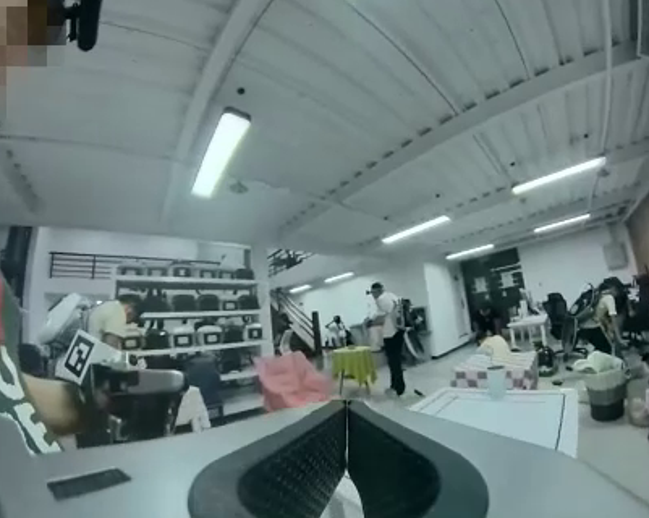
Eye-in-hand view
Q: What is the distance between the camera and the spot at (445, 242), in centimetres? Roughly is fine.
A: 541 cm
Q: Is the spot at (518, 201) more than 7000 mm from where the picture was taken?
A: no
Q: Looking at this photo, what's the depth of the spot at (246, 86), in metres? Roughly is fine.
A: 1.70 m
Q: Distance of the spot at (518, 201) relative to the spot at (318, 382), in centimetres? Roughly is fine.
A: 453 cm
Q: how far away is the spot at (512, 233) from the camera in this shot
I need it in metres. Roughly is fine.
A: 4.54 m
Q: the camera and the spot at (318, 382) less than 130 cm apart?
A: no
